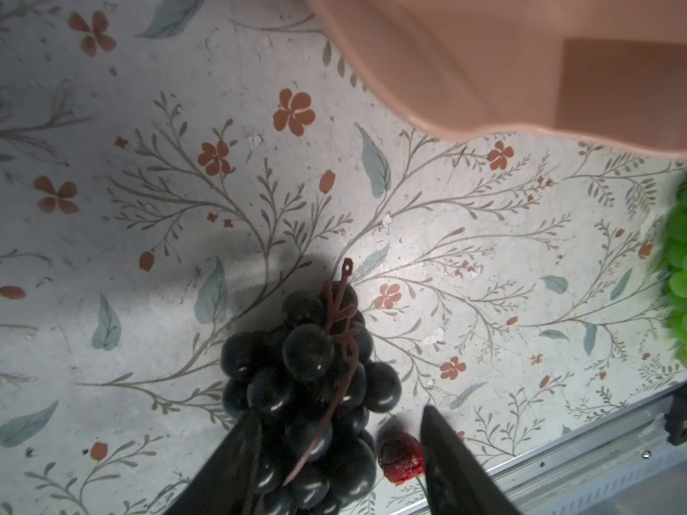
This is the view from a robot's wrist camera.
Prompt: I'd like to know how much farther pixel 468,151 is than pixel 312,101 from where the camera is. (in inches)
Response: 1.0

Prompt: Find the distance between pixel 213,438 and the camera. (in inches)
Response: 6.3

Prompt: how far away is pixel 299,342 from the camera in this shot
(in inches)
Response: 3.9

